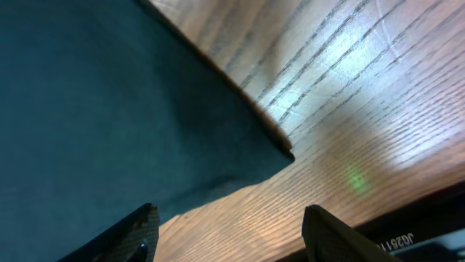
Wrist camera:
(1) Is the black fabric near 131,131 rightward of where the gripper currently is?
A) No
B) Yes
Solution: A
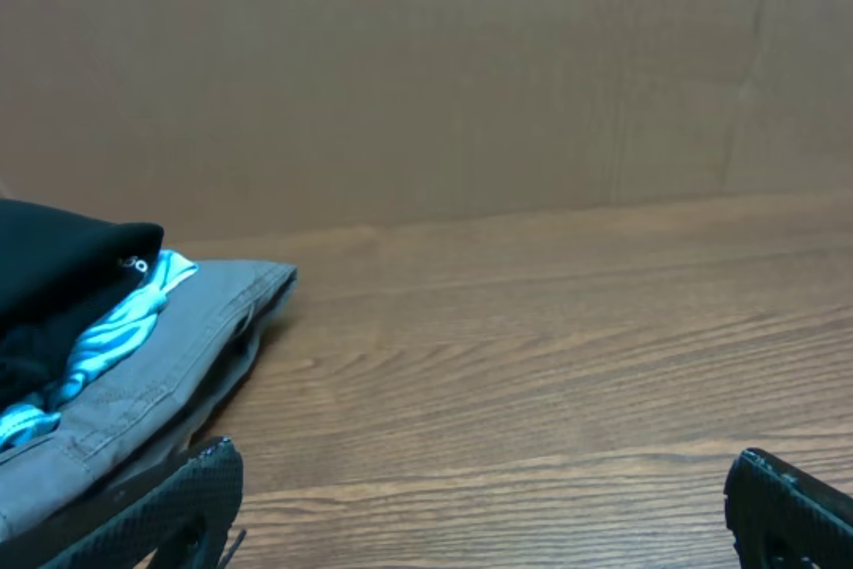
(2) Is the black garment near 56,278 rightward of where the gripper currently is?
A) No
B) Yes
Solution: A
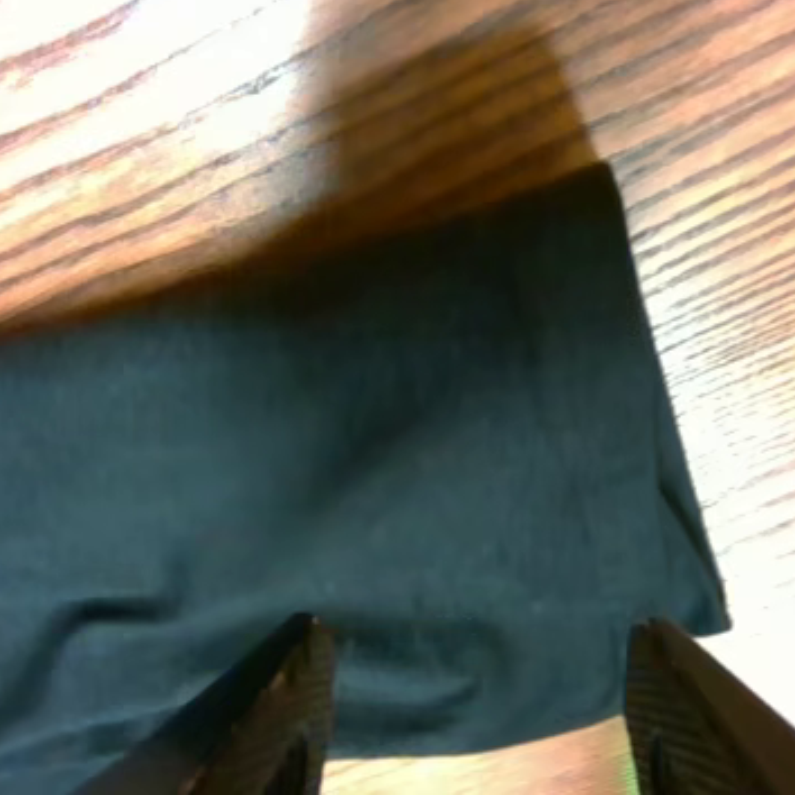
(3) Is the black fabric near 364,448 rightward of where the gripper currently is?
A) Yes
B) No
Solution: B
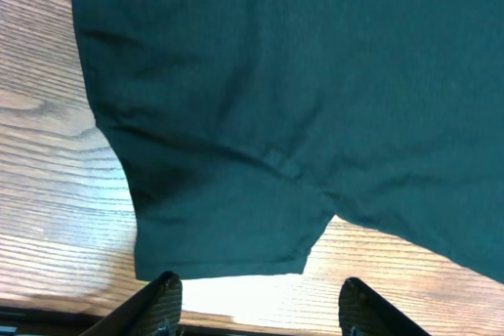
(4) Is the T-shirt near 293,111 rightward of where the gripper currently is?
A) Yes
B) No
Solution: A
